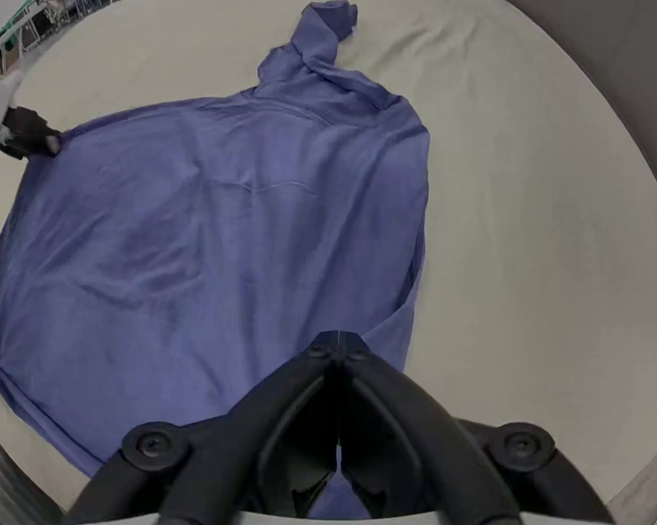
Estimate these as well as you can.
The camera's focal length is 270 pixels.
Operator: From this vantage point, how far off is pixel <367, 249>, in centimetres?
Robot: 19.2
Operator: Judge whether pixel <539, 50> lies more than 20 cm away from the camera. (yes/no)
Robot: Yes
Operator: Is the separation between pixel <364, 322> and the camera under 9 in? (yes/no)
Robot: Yes
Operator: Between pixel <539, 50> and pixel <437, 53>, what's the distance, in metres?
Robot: 0.366
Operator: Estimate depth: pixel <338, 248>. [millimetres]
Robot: 190
